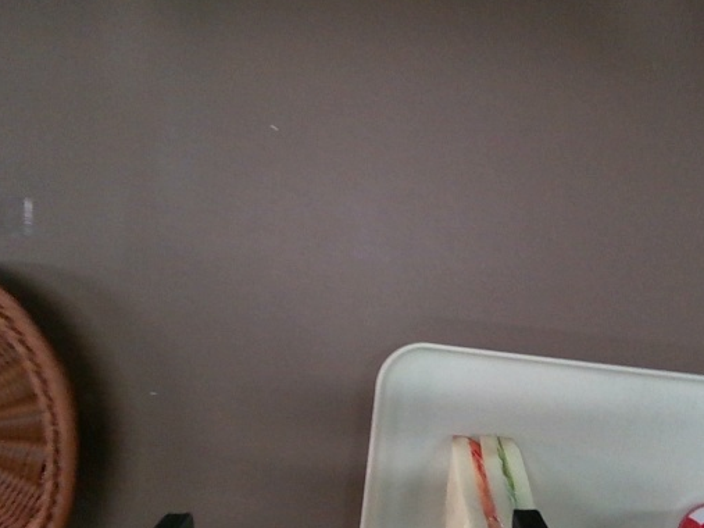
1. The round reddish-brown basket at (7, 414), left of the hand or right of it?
Left, as far as I can tell.
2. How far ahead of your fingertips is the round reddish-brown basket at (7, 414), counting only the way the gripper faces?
About 23.9 centimeters.
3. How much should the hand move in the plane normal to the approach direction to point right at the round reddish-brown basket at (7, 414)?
The gripper should go 27.8 centimeters to the left and 5.8 centimeters down.
